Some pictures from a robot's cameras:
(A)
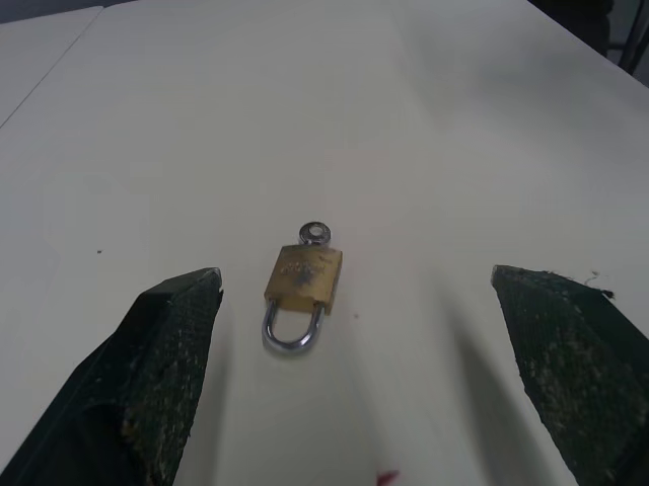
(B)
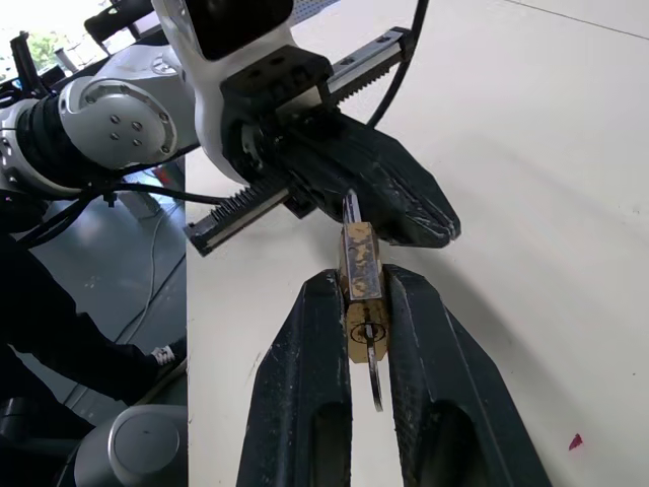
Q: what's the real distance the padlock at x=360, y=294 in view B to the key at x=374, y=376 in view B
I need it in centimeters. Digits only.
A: 2.0
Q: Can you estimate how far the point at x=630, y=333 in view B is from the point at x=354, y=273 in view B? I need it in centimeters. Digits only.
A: 15.1
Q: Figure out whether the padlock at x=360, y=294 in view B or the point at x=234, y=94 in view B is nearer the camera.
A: padlock at x=360, y=294 in view B
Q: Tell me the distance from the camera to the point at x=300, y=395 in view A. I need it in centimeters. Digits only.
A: 11.8
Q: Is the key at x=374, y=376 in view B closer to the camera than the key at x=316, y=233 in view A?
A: Yep
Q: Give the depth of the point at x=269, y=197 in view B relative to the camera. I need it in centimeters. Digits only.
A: 15.3
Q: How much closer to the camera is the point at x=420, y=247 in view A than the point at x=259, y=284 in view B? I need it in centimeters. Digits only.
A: 11.8
